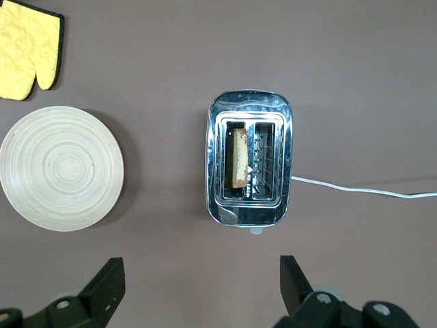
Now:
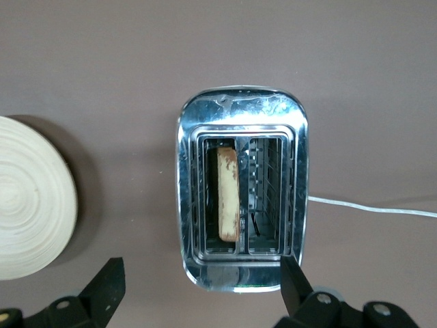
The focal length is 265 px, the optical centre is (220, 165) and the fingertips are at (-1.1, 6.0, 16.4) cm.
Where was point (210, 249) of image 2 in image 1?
[226, 197]
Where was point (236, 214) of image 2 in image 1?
[246, 167]
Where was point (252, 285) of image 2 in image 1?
[254, 222]
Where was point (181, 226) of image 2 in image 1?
[208, 178]
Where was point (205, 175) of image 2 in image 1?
[225, 146]
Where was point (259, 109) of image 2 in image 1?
[262, 104]
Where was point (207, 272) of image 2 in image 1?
[224, 211]
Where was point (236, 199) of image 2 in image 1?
[246, 156]
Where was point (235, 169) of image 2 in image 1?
[246, 139]
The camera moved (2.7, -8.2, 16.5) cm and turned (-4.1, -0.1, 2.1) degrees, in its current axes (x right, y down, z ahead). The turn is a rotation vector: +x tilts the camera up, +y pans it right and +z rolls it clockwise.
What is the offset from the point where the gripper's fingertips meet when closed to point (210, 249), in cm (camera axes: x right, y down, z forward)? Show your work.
Match in image 1: (226, 197)
Lens distortion: small
With the camera's turn undone = (226, 197) rotated by (4.1, 0.1, -2.1) degrees = (227, 178)
Parallax in y = 178 − 249 = -71 px
Pixels from centre = 178 − 165 = 13 px
Depth = (focal length × move down − pixels from centre × move ahead) ÷ parallax = (265 × (-8.2) − 13 × 16.5) ÷ (-71) = (-2173 − 214.5) ÷ (-71) = -2387.5 ÷ (-71) = 33.6 cm
Right of the camera = (x − centre x) × depth ÷ focal length = (210 − 220) × 33.6 ÷ 265 = -1.3 cm
Down from the camera = (y − centre y) × depth ÷ focal length = (249 − 165) × 33.6 ÷ 265 = 10.7 cm
Offset = (right, down, depth) − fingertips = (-1.3, 10.7, 33.6) − (-1.1, 6.0, 16.4) = (-0.2, 4.7, 17.2) cm
If I closed now, would that point be between the fingertips? no
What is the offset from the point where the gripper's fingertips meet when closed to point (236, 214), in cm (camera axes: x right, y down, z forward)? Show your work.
Match in image 1: (246, 167)
Lens distortion: small
With the camera's turn undone = (246, 167) rotated by (4.1, 0.1, -2.1) degrees = (246, 147)
Parallax in y = 147 − 214 = -67 px
Pixels from centre = 147 − 165 = -18 px
Depth = (focal length × move down − pixels from centre × move ahead) ÷ parallax = (265 × (-8.2) − (-18) × 16.5) ÷ (-67) = (-2173 − (-297)) ÷ (-67) = -1876 ÷ (-67) = 28.0 cm
Right of the camera = (x − centre x) × depth ÷ focal length = (236 − 220) × 28.0 ÷ 265 = 1.7 cm
Down from the camera = (y − centre y) × depth ÷ focal length = (214 − 165) × 28.0 ÷ 265 = 5.2 cm
Offset = (right, down, depth) − fingertips = (1.7, 5.2, 28.0) − (-1.1, 6.0, 16.4) = (2.8, -0.8, 11.6) cm
If I closed now, would that point be between the fingertips? no
